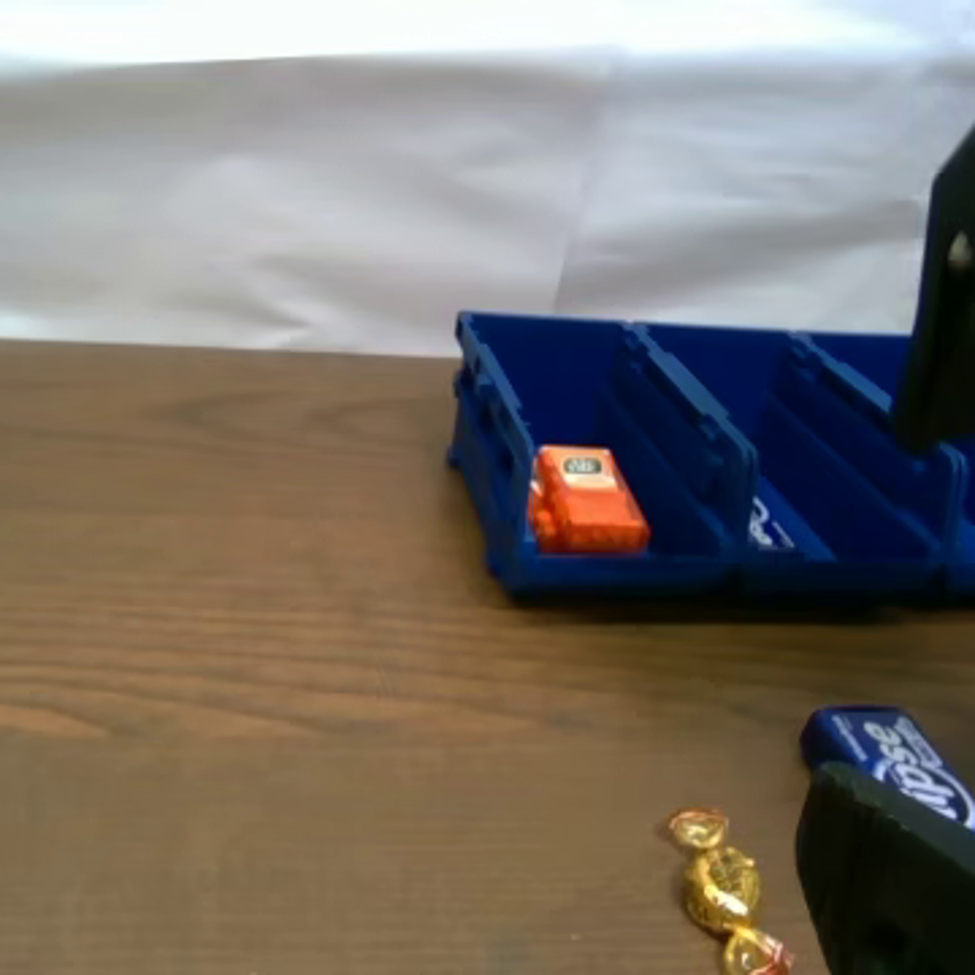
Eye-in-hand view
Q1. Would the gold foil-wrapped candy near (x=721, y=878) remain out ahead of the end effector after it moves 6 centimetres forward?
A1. Yes.

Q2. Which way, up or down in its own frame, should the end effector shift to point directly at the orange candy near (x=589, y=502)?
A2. down

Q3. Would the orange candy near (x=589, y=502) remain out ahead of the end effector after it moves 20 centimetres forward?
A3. Yes.

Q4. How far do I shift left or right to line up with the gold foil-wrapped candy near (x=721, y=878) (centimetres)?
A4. right by 10.8

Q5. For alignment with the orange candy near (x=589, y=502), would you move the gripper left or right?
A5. right

